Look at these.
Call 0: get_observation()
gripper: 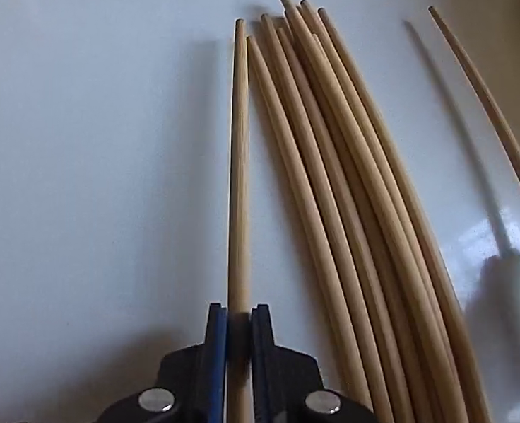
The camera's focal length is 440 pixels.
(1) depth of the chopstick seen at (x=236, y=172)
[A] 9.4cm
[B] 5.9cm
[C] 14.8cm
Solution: [C] 14.8cm
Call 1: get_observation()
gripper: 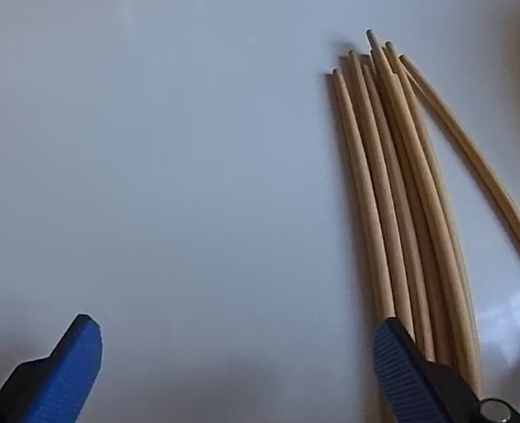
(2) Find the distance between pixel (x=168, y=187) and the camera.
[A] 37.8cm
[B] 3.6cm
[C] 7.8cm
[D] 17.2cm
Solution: [D] 17.2cm
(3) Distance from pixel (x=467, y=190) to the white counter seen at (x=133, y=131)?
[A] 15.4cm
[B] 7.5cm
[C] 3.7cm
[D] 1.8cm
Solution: [A] 15.4cm
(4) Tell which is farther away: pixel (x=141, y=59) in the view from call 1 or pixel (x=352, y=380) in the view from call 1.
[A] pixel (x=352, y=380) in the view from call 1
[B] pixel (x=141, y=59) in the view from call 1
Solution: [B] pixel (x=141, y=59) in the view from call 1
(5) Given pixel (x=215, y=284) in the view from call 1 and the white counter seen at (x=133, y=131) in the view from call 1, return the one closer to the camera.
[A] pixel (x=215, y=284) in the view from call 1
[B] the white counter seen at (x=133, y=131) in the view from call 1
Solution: [A] pixel (x=215, y=284) in the view from call 1
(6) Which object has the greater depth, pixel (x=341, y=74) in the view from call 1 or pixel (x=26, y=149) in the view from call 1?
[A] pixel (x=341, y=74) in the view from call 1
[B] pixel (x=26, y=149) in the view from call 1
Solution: [A] pixel (x=341, y=74) in the view from call 1
